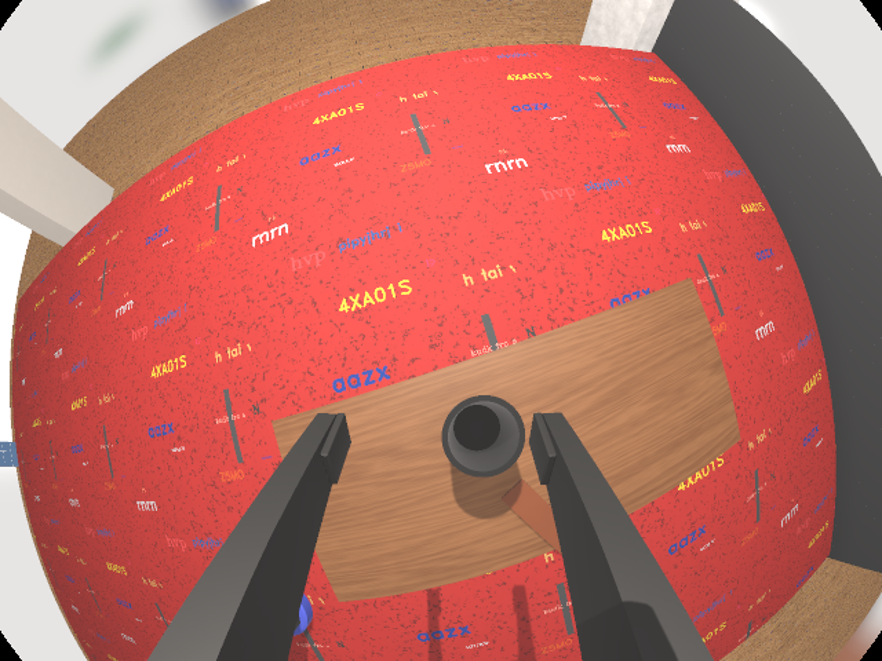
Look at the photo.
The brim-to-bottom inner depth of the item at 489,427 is 8.1 centimetres.
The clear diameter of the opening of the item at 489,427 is 5.4 centimetres.
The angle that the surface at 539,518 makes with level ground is 0°.
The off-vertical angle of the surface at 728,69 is 0°.
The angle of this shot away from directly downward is 12°.
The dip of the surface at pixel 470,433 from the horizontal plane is 0°.
